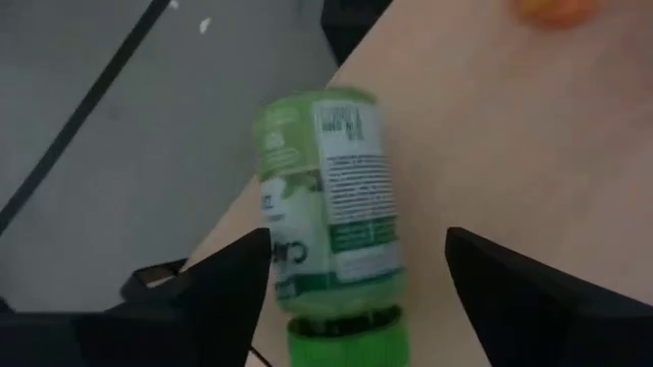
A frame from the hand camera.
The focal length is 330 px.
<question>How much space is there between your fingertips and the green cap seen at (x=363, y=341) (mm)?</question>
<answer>29</answer>
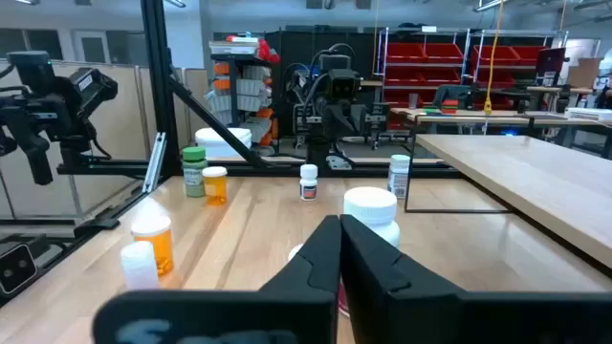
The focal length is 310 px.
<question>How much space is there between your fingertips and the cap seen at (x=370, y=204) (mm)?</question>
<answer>182</answer>
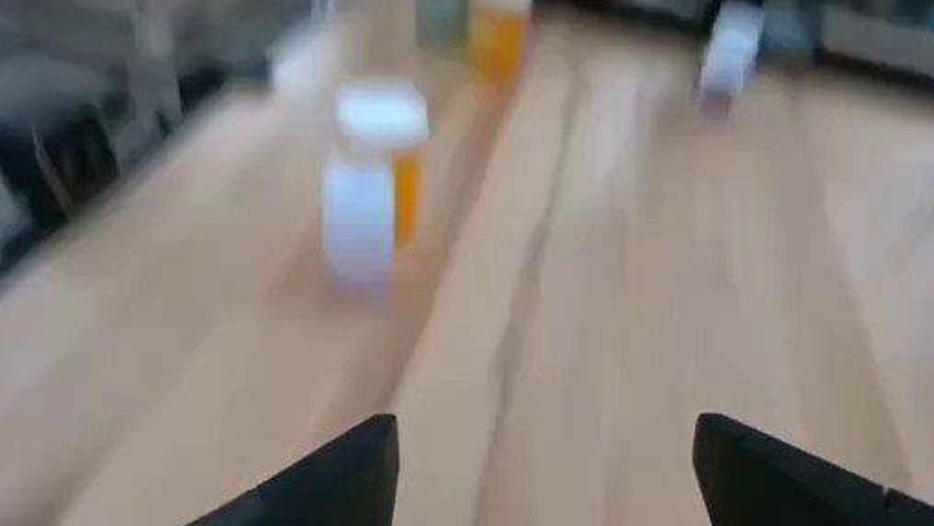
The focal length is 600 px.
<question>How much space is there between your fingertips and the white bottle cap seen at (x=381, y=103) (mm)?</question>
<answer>227</answer>
